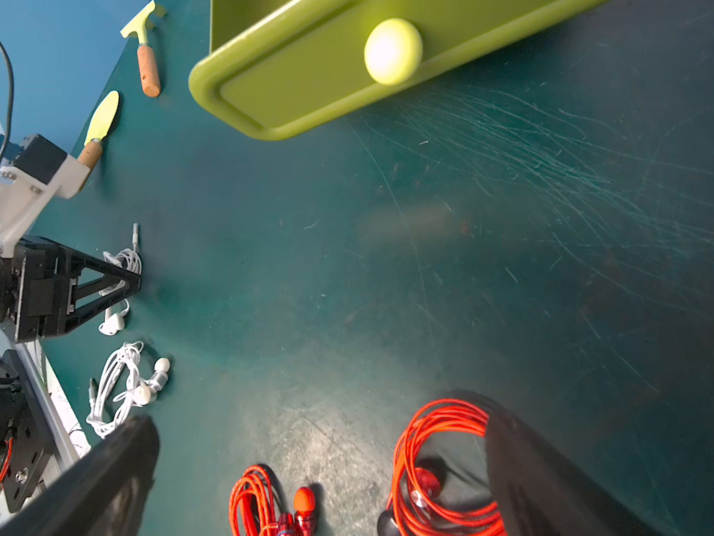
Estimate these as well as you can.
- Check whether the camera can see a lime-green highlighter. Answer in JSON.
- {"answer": false}
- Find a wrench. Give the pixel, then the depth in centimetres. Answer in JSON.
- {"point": null, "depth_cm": null}
